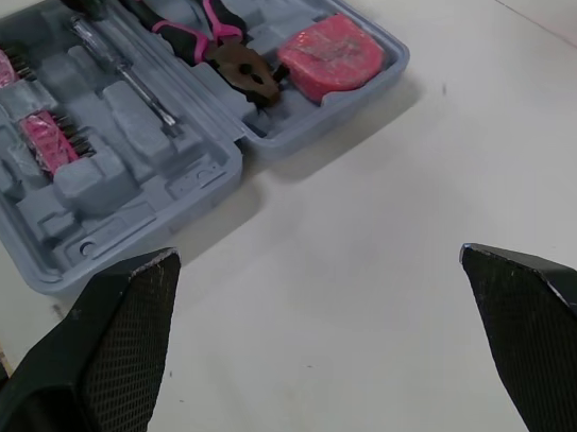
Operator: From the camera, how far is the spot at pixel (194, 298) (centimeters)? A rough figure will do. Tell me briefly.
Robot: Roughly 20 cm from the viewpoint.
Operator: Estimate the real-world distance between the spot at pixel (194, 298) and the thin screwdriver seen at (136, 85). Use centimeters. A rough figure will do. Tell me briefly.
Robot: roughly 13 cm
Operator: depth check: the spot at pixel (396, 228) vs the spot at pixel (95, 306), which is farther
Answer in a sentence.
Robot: I think the spot at pixel (396, 228).
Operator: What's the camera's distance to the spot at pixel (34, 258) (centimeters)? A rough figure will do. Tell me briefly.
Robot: Around 19 cm.
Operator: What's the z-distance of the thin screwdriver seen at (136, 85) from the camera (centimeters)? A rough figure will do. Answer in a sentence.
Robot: Its depth is about 25 cm.
